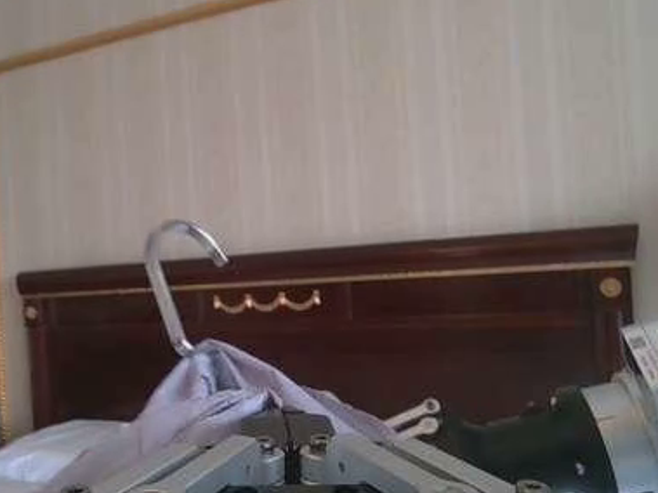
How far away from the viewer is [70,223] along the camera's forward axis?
2.352m

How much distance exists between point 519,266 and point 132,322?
47.36 inches

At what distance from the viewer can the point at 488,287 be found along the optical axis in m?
1.808

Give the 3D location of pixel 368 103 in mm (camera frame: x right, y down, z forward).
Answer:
(109, -405, 1983)

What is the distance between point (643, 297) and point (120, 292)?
1.510 m

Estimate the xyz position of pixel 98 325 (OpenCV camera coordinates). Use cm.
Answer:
(-77.9, 26.7, 223.1)

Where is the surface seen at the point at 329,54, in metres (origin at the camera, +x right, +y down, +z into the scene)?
(-0.004, -0.557, 2.022)

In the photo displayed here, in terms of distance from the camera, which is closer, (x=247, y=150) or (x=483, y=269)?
(x=483, y=269)

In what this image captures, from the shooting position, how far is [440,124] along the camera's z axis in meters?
1.914

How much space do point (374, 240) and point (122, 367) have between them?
3.074ft

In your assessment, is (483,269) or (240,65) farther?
(240,65)

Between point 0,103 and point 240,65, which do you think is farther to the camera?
point 0,103

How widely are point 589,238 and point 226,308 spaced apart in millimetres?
1011

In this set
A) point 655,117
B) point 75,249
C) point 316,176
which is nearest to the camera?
point 655,117

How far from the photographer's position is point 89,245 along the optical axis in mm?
2324

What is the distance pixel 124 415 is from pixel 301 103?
115.8cm

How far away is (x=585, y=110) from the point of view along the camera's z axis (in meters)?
1.791

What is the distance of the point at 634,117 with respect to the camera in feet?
5.751

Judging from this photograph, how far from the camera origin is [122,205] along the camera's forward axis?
7.458 ft

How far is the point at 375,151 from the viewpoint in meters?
1.974

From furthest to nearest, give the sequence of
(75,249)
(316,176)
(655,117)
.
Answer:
(75,249)
(316,176)
(655,117)

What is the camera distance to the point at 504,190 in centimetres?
185.6

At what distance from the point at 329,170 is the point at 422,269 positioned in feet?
1.346
